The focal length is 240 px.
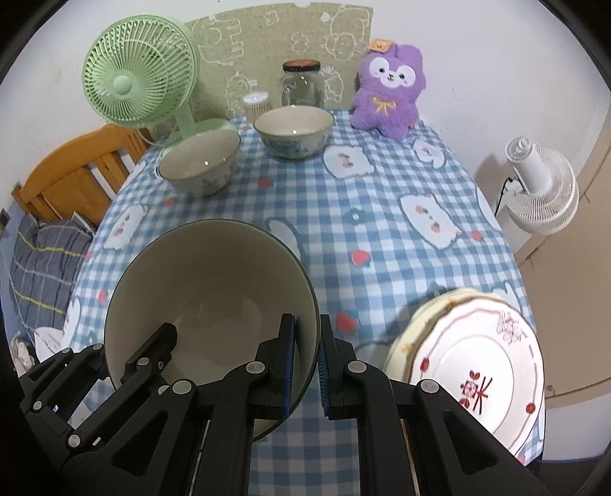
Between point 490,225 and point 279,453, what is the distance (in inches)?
16.23

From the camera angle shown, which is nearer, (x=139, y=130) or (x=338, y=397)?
(x=338, y=397)

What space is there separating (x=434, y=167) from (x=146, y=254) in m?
0.44

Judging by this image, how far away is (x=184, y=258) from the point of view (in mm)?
140

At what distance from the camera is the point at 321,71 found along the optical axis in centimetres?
38.0

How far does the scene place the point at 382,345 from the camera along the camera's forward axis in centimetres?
21.1

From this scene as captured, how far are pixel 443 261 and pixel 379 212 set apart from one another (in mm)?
105

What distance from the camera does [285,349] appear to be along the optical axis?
89 mm

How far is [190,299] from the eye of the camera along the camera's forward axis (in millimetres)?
152

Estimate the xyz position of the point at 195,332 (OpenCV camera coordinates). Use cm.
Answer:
(-7.6, 4.9, 14.8)

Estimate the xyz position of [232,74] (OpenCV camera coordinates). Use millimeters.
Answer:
(-154, -407, 373)

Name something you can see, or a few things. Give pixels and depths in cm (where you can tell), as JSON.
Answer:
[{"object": "white fan", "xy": [542, 187]}, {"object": "blue checked cloth", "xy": [363, 198], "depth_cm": 30.9}]

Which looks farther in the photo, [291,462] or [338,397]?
[291,462]

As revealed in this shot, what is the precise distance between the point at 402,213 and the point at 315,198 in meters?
0.12

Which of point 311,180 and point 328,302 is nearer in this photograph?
point 328,302

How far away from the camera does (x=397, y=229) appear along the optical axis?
28.1 centimetres

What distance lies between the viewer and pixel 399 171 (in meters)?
0.34

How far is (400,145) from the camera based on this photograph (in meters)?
0.39
